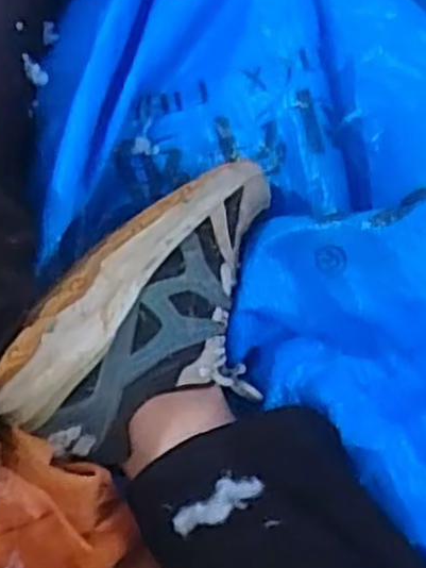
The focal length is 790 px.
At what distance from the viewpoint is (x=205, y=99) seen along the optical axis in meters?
0.71

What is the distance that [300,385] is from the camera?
0.59 meters

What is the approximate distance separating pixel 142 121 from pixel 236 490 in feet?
1.17

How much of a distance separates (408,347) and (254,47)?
32.2 cm

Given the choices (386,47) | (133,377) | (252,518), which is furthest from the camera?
(386,47)

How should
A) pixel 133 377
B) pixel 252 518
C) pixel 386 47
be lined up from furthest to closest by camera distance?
pixel 386 47 → pixel 133 377 → pixel 252 518

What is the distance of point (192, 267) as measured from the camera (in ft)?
1.86

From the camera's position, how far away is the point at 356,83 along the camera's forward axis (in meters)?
0.67

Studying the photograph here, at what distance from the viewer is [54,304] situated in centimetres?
50.7

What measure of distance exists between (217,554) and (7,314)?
0.637 feet

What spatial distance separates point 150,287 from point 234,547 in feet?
0.60

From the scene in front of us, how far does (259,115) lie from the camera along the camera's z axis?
0.67 m

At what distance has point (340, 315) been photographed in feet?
1.82

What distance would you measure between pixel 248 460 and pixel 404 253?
0.17 metres

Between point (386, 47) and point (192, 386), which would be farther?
point (386, 47)

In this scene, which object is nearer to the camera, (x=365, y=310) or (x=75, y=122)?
(x=365, y=310)

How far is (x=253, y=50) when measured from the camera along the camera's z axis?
27.56 inches

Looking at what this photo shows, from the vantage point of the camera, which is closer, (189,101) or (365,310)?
(365,310)

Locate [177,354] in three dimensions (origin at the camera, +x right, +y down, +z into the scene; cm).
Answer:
(-2.3, 4.7, 53.8)

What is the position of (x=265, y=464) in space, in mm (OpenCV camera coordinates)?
(32, 110, 491)

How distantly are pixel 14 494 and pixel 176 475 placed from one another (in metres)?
0.10

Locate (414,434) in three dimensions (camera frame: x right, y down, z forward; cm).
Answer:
(13.9, 10.4, 54.8)

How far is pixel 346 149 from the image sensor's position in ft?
2.15
